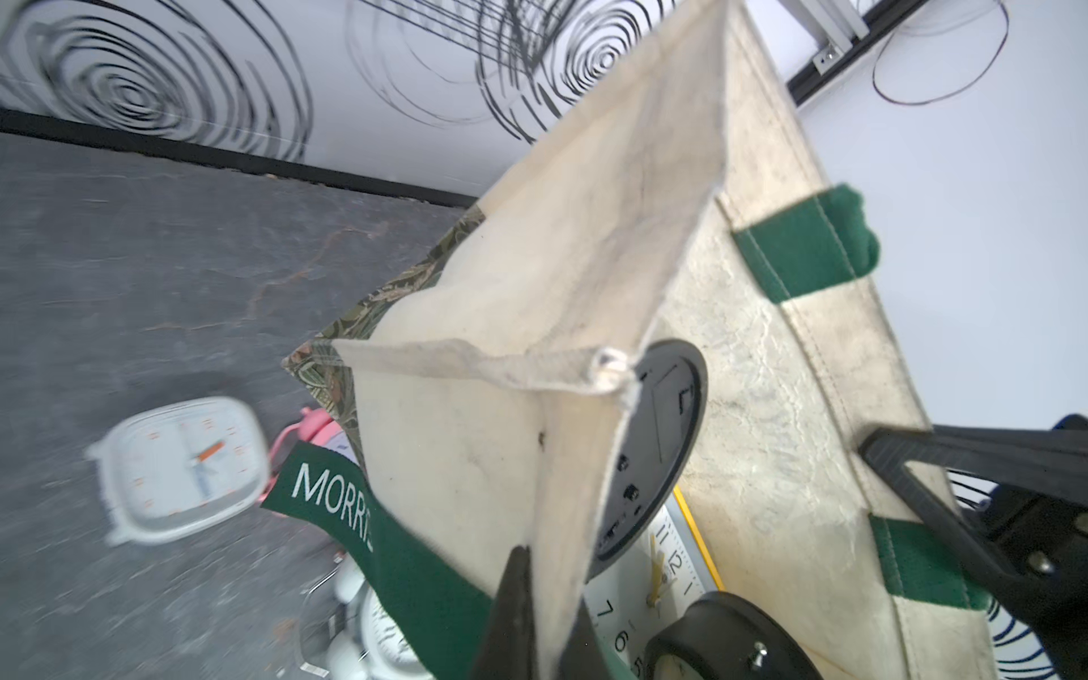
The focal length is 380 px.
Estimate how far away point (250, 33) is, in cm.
36.1
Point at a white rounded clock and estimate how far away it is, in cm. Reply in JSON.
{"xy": [183, 461], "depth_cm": 29.4}
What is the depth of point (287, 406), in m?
0.372
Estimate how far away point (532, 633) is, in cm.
6.9
